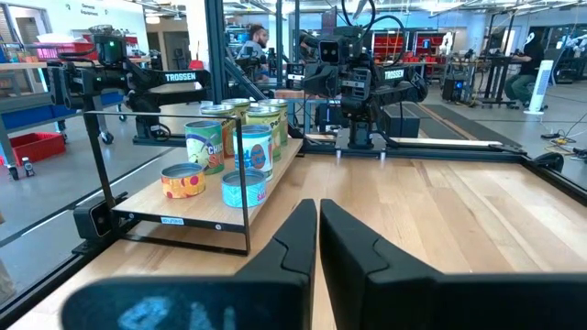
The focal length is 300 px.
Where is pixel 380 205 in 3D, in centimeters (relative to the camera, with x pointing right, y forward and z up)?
(14.7, 50.3, -7.2)

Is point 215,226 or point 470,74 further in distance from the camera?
point 470,74

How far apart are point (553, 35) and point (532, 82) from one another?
705 mm

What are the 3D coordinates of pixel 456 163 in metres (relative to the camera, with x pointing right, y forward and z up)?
(0.379, 0.689, -0.001)

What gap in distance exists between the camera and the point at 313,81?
0.56m

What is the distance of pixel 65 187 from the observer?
103.33 inches

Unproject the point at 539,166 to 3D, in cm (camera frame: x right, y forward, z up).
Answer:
(52.3, 62.6, -0.6)

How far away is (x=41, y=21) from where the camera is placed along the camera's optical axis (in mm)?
3767

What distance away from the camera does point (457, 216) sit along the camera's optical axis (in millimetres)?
469

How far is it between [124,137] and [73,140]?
654 millimetres

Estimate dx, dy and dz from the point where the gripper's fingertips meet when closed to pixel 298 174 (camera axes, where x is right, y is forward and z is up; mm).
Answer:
(0, 529, -5)

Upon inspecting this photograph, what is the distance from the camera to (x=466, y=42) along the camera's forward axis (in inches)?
183.14

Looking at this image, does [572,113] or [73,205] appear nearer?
[73,205]

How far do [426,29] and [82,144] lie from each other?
5.22 metres

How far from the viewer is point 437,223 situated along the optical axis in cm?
45.2

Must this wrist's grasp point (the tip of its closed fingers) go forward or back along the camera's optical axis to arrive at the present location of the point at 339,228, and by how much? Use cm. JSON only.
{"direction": "back", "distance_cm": 2.9}

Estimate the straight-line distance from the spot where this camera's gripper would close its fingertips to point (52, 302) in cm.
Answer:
35.9

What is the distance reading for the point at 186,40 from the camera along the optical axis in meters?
4.35

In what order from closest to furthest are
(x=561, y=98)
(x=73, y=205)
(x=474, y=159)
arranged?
(x=474, y=159) → (x=73, y=205) → (x=561, y=98)

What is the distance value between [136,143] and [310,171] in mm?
551

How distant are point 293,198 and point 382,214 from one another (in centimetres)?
15.6

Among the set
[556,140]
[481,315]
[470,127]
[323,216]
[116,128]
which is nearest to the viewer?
[481,315]

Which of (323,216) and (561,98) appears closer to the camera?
(323,216)

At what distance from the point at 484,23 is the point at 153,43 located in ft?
16.24

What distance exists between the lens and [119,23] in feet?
13.50

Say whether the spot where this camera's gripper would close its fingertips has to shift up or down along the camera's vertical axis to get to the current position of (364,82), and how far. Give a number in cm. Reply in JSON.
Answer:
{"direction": "up", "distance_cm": 18.1}

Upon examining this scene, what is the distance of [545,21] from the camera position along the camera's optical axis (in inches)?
176.07
